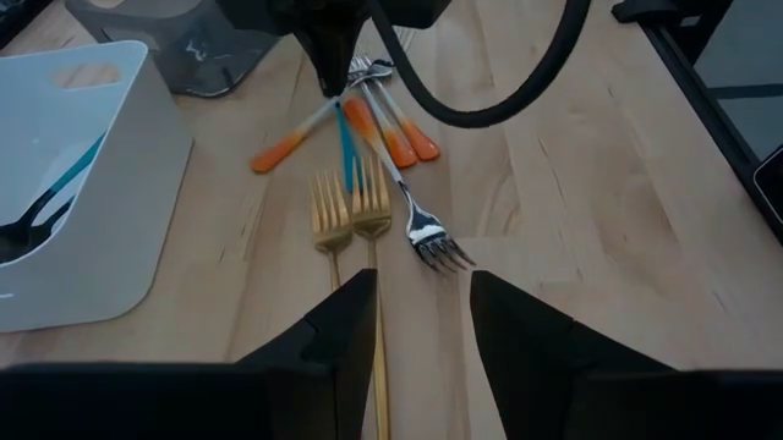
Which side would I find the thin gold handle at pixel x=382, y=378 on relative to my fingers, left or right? left
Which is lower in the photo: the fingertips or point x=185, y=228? The fingertips
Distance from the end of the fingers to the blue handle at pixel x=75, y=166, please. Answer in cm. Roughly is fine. 30
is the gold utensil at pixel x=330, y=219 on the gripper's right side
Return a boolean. False
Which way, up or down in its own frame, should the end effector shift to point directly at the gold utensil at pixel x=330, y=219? down
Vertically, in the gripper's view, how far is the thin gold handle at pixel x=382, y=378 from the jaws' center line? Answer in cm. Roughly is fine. down 10
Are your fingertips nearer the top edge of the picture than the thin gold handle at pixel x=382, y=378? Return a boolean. True
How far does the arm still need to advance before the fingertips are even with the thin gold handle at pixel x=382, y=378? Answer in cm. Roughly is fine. 8
